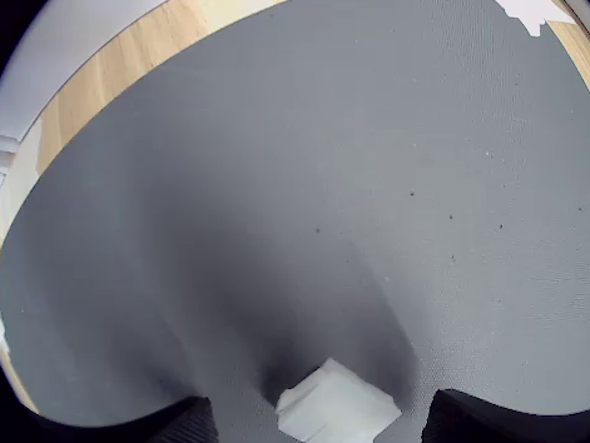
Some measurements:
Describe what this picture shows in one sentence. A close-up view from a gripper shows a pale, angular object between two dark fingers over a flat surface, with light wood visible around the edges.
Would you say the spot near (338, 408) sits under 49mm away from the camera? No.
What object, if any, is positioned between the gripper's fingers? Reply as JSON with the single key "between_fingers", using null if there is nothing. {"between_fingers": "a white, angular object"}
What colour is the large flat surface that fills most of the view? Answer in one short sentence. The surface is grey.
